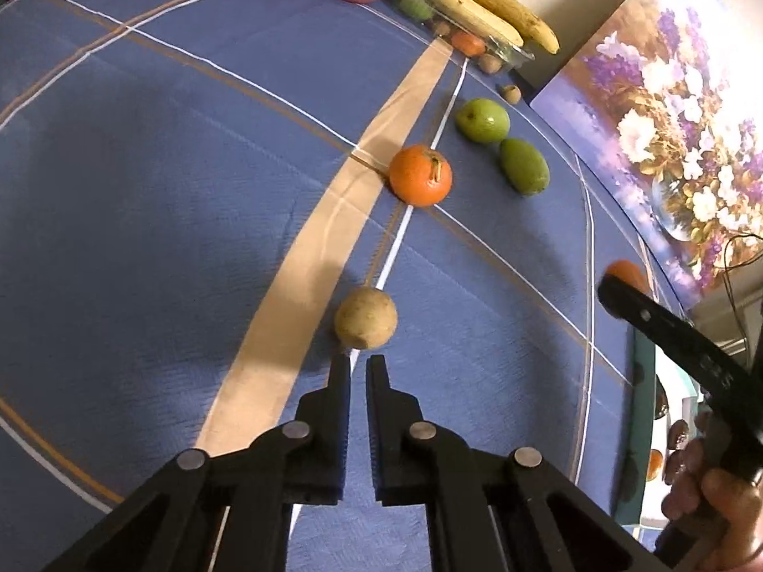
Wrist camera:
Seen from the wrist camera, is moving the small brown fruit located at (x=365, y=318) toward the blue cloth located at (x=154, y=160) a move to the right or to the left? left
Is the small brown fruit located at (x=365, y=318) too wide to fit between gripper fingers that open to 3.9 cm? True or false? False
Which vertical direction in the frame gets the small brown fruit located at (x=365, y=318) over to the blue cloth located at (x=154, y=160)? up
